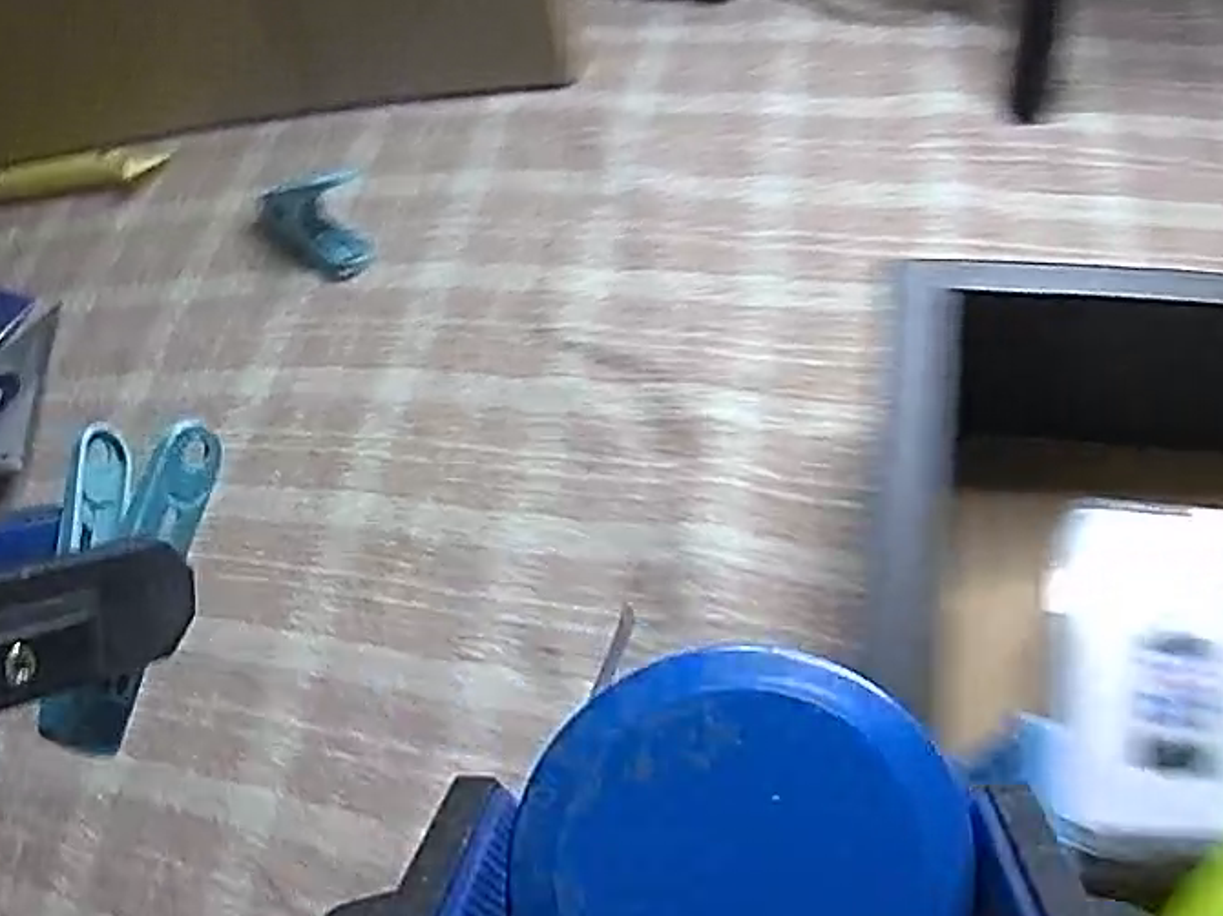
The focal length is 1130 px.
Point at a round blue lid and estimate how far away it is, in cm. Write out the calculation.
Location: (740, 847)
Edge pixels: (512, 872), (972, 872)
Apparent size = 972 - 512 = 460 px
Physical size ≈ 4.7 cm
Depth = focal length · physical size / apparent size = 1130 · 4.7 / 460 = 11.5 cm
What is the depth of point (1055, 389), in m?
0.241
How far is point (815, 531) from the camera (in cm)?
25.2
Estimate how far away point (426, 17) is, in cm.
34.1
